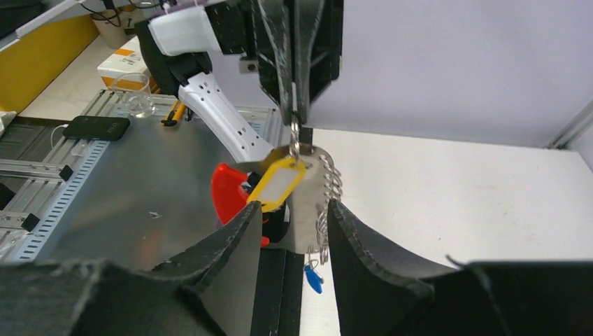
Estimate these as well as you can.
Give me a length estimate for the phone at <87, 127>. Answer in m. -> 0.152 m
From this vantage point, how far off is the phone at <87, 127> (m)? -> 0.749 m
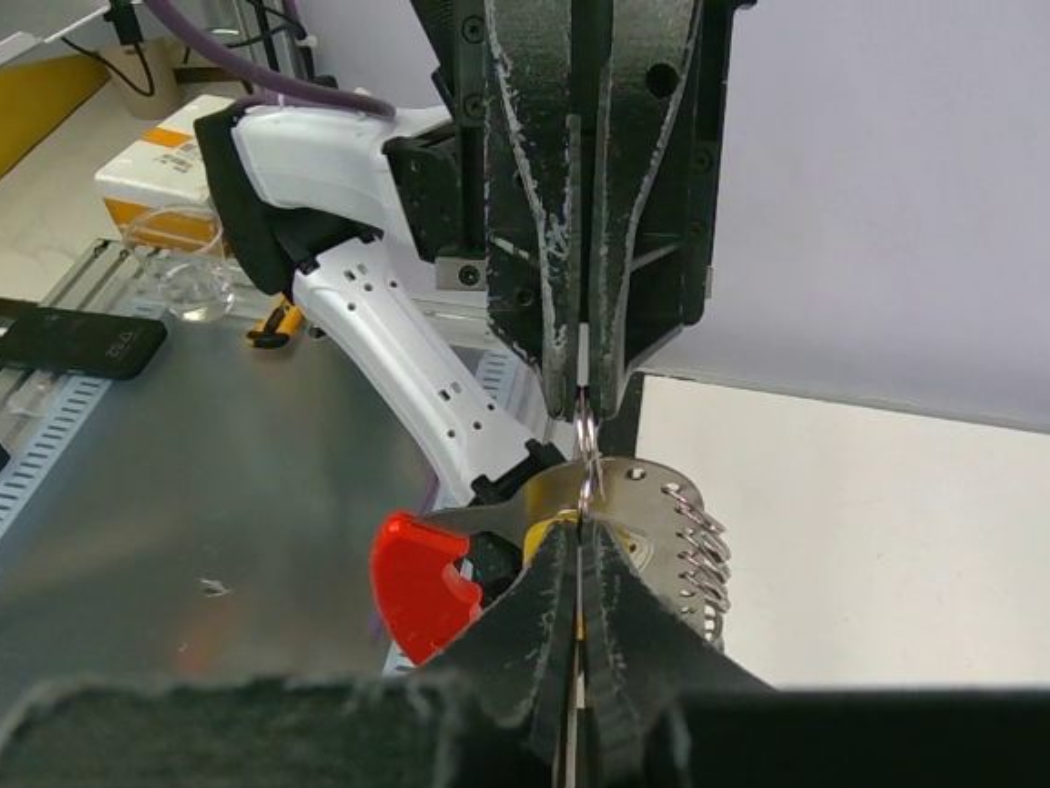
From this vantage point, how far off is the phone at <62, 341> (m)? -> 0.746 m
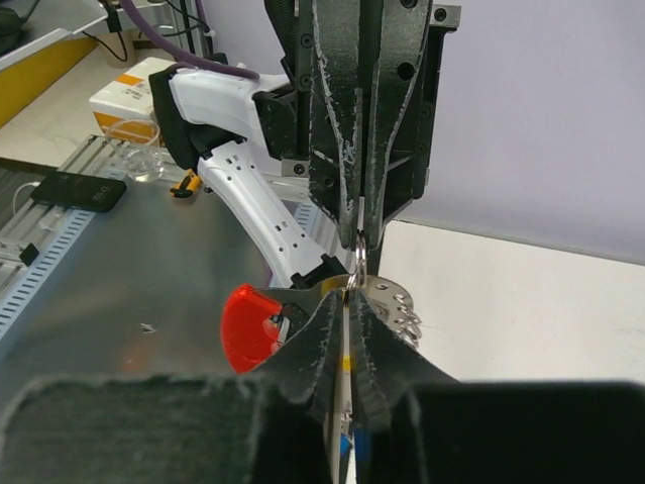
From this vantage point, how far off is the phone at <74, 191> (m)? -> 0.757 m
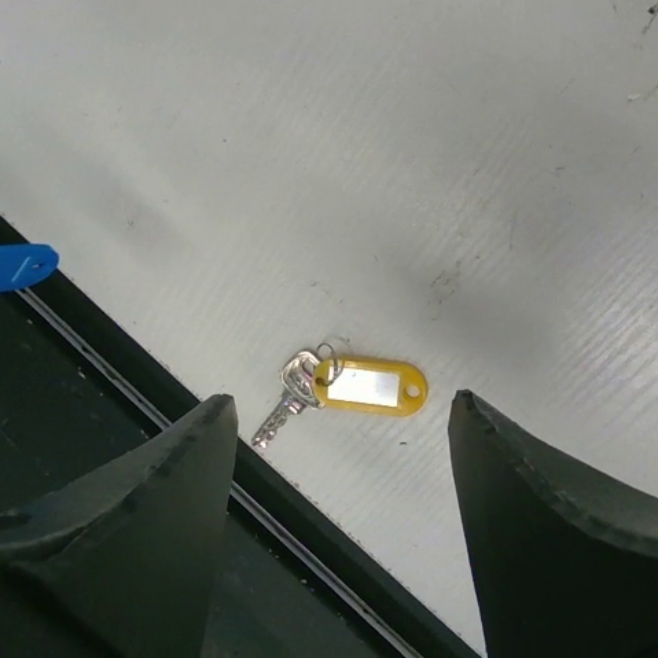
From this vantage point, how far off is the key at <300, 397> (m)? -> 0.259 m
